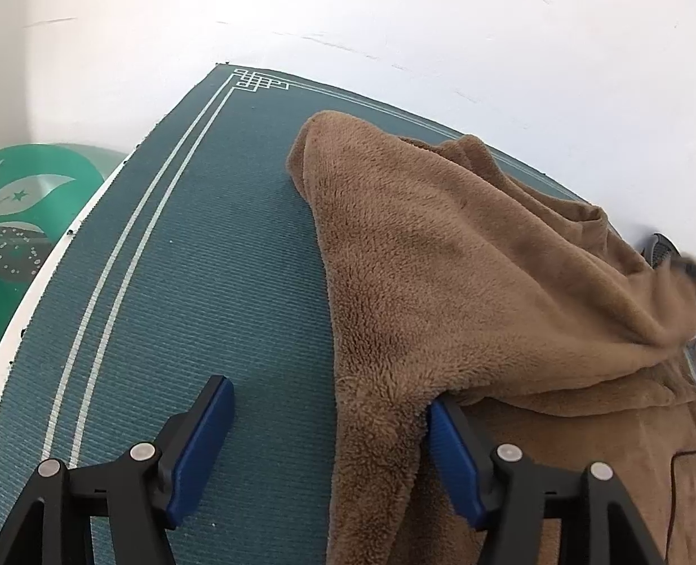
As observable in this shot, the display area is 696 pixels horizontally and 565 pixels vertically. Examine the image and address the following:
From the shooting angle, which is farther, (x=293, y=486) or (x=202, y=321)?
(x=202, y=321)

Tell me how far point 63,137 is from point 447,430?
64.3cm

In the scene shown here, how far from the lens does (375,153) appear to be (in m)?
0.158

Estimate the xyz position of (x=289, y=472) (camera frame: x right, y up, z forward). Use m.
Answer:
(-0.019, -0.065, 0.105)

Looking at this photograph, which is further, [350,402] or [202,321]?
[202,321]

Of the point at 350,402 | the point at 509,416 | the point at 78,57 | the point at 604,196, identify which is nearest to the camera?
the point at 350,402

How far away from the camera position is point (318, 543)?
91 mm

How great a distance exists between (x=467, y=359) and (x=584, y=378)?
0.241ft

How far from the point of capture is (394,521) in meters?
0.081

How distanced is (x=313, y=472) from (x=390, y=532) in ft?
0.124

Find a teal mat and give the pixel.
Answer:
[198,276]

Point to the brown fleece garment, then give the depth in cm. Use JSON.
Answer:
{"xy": [475, 276], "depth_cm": 13.5}

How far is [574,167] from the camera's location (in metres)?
0.540

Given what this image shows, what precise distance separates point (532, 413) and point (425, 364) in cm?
6.8

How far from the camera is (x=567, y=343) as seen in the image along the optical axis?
12.7 cm

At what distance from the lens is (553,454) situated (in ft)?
0.393

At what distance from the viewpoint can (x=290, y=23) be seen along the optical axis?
0.349 m

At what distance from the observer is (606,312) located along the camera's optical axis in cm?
16.6

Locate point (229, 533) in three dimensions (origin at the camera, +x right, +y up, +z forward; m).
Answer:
(-0.037, -0.080, 0.084)
